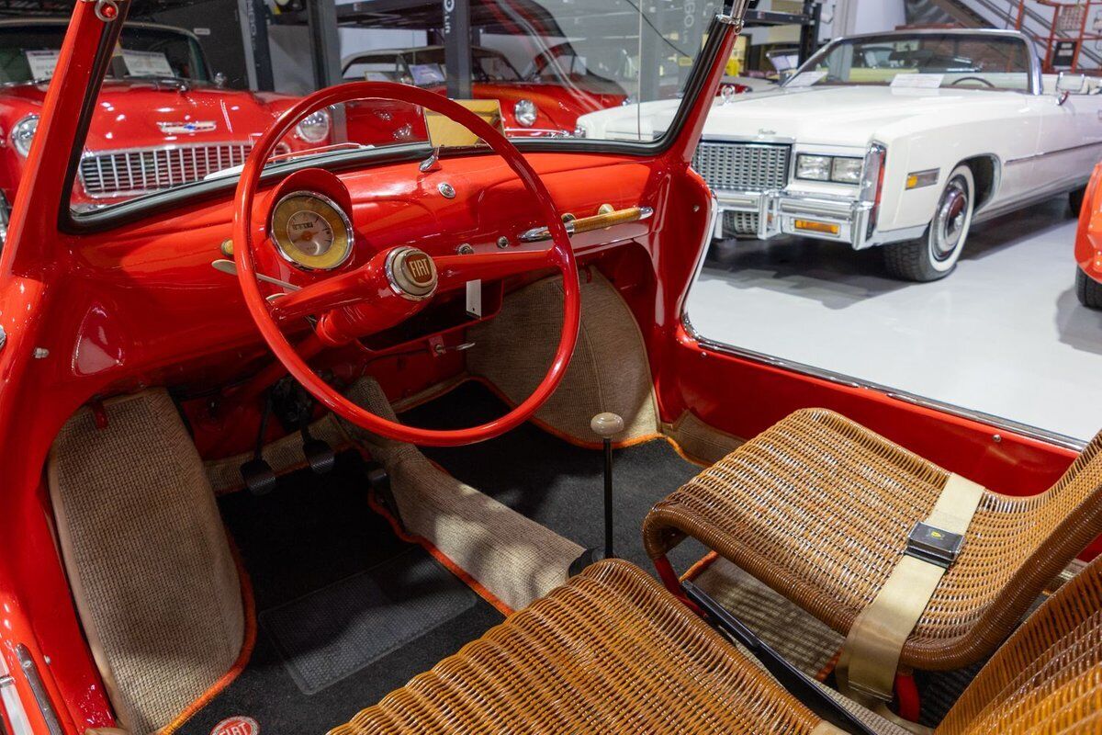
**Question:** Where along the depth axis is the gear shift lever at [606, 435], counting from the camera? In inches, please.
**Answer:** Approx. 56.3 in

